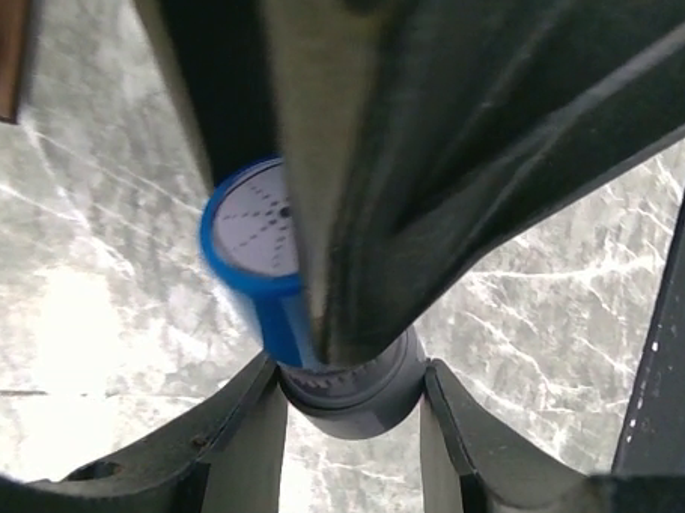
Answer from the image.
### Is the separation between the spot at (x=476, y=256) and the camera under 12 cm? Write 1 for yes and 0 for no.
1

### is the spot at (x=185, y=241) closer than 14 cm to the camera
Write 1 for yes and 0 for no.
0

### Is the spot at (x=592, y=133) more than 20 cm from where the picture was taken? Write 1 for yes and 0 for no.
0

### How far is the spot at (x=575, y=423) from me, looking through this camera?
around 35.0 cm

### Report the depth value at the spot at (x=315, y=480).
around 30.2 cm

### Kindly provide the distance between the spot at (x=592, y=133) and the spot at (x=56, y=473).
around 27.2 cm

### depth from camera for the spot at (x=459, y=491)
around 7.0 cm

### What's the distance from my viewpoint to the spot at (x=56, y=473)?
around 26.4 cm

